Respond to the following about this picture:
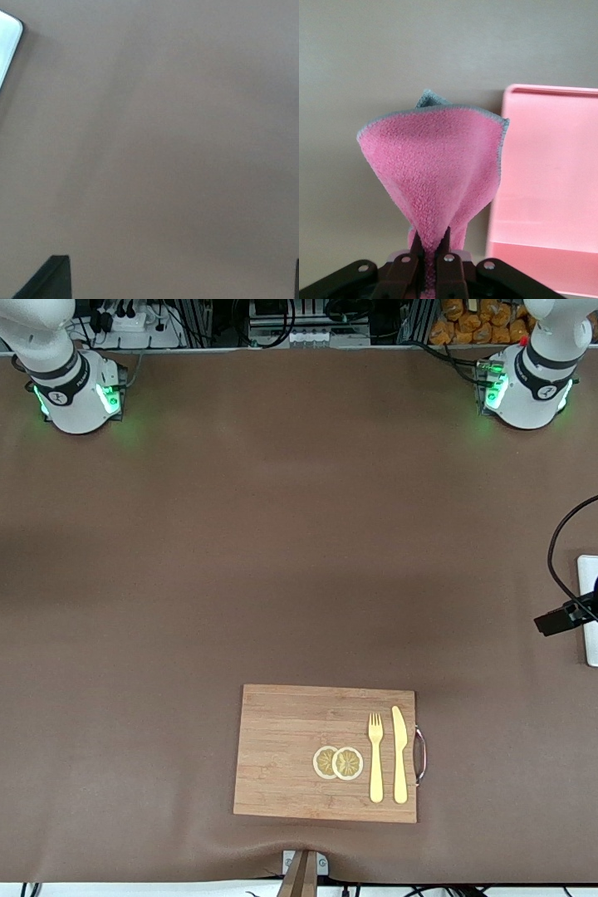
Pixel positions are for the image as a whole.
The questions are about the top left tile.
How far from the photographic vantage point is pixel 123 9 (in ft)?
1.343

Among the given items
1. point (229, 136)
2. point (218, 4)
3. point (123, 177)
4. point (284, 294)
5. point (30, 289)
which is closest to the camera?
point (30, 289)

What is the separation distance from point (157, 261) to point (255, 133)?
0.216 m

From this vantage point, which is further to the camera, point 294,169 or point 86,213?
point 86,213

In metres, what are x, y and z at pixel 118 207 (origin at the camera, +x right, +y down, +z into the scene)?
(-0.037, 0.073, 0.494)

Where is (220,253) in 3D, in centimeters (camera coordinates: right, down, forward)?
(9.5, 13.8, 50.5)

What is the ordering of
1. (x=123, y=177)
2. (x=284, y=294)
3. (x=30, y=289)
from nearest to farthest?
1. (x=30, y=289)
2. (x=123, y=177)
3. (x=284, y=294)

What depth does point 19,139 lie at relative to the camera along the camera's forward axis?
0.472 metres

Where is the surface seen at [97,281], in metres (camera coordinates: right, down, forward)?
(-0.068, 0.178, 0.535)

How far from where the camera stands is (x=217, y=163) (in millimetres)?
461

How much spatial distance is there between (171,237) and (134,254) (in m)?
0.055

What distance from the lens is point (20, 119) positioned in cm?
46.3

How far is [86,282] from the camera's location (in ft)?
1.762

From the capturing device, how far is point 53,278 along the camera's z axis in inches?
5.58

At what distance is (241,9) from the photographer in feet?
1.302

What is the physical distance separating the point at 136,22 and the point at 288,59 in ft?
0.571

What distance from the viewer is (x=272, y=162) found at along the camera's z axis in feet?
1.491

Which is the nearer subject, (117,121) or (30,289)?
(30,289)

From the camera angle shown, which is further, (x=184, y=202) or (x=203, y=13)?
(x=184, y=202)

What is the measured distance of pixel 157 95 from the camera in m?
0.438

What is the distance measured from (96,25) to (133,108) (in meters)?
0.099

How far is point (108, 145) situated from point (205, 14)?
18.6cm

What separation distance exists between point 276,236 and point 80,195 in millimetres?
259
